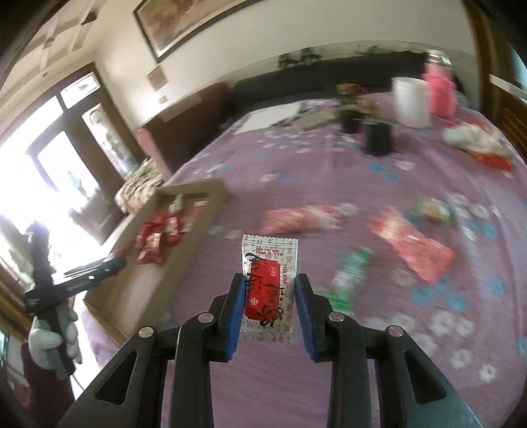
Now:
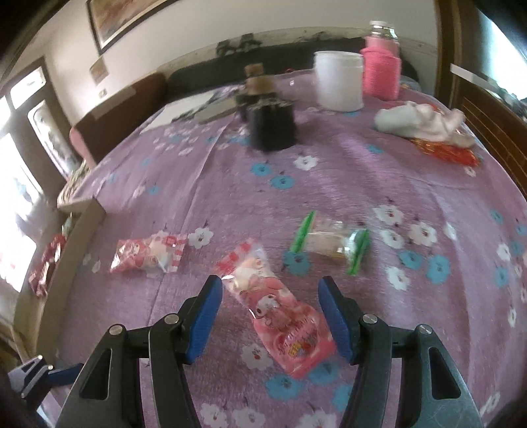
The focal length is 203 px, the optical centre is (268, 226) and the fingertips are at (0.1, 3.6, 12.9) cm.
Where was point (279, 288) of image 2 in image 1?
[414, 231]
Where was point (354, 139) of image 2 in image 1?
[431, 150]
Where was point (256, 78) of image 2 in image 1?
[367, 100]
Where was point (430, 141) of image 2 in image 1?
[479, 152]
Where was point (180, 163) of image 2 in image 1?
[303, 159]
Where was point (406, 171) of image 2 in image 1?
[466, 173]
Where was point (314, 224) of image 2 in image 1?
[421, 201]
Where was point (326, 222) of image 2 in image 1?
[428, 200]
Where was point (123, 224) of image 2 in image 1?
[258, 201]
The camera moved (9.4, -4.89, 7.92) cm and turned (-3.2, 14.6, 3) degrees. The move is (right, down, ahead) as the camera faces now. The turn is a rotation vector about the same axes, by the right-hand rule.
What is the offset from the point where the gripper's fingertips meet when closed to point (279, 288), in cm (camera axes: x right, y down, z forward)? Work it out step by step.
Same point in image 1: (414, 231)
Lens distortion: large, but it has little effect on this depth
With the camera's turn undone = (414, 231) rotated by (3.2, -14.6, -3) degrees = (346, 214)
Parallax in y = 214 - 288 = -74 px
Pixels from centre = 214 - 226 = -12 px
Depth = (focal length × move down - pixels from centre × move ahead) / parallax = (203 × (-4.89) - (-12) × 7.92) / (-74) = (-992.67 - (-95.04)) / (-74) = -897.63 / (-74) = 12.1 cm
Right of the camera = (x - centre x) × depth / focal length = (279 - 268) × 12.1 / 203 = 0.7 cm
Down from the camera = (y - centre y) × depth / focal length = (288 - 226) × 12.1 / 203 = 3.7 cm
From the fingertips = (right, down, depth) - fingertips = (0.7, 3.7, 12.1) - (0.1, 3.6, 12.9) = (0.6, 0.1, -0.8) cm
Between the fingers? yes
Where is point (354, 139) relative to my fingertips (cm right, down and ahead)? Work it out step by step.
Same point in image 1: (431, 150)
Lens distortion: too large to triangulate
Estimated depth ≈ 20.8 cm
Right of the camera ≈ 10.1 cm
Down from the camera ≈ -10.3 cm
From the fingertips = (right, down, depth) - fingertips = (10.1, -10.3, 20.8) - (0.1, 3.6, 12.9) = (10.0, -13.9, 7.9) cm
Between the fingers? no
